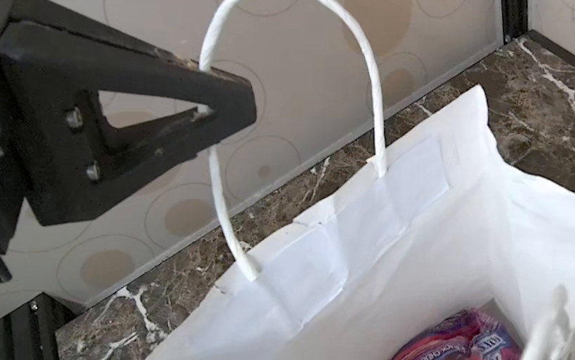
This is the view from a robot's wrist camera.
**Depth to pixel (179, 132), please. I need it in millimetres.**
It's about 225 millimetres away.

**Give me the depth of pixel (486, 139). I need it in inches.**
I'd estimate 9.1 inches.

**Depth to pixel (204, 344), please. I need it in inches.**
Estimated at 8.2 inches.

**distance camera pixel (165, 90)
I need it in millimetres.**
The depth is 207 millimetres.

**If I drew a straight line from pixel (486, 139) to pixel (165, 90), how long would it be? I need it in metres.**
It's about 0.147 metres.

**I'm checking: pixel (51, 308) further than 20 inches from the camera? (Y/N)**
Y.

